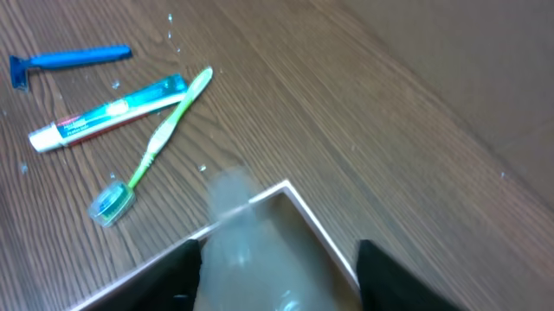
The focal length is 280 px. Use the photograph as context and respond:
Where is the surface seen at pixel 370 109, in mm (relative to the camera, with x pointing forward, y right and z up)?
(330, 114, 53)

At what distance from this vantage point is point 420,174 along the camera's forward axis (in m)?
0.302

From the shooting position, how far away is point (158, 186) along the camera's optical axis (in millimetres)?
262

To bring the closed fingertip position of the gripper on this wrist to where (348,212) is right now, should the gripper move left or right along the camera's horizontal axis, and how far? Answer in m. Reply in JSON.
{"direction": "right", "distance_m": 0.072}

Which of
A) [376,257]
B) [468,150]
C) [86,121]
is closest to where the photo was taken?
[376,257]

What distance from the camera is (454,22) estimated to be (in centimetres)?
29.2

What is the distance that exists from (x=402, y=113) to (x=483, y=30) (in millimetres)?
108

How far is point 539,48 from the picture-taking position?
0.246m

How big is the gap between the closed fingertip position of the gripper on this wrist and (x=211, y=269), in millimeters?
161

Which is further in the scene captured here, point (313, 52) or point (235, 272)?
point (313, 52)

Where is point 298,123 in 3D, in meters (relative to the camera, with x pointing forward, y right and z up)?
(0.309, 0.026, 0.033)

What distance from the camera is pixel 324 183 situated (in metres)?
0.283

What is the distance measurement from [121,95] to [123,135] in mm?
49

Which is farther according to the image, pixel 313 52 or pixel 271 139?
pixel 313 52

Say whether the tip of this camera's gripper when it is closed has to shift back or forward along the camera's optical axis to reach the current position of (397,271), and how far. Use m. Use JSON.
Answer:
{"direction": "back", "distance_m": 0.025}

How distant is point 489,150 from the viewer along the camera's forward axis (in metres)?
0.325

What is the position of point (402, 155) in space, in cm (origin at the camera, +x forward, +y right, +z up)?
(30.9, 14.2, -0.1)

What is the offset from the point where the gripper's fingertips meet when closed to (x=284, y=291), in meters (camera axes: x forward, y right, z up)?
(0.133, 0.008, -0.077)

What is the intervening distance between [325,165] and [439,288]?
0.153m

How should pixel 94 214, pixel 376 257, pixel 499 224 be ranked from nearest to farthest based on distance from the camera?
pixel 376 257, pixel 94 214, pixel 499 224

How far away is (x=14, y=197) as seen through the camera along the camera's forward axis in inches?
9.52

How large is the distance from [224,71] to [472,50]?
0.880 ft

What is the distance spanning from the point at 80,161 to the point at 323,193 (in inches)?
9.19

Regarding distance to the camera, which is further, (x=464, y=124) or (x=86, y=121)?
(x=464, y=124)

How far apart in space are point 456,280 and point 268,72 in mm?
289

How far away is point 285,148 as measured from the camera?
29.5 cm

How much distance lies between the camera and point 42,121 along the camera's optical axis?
27.4 cm
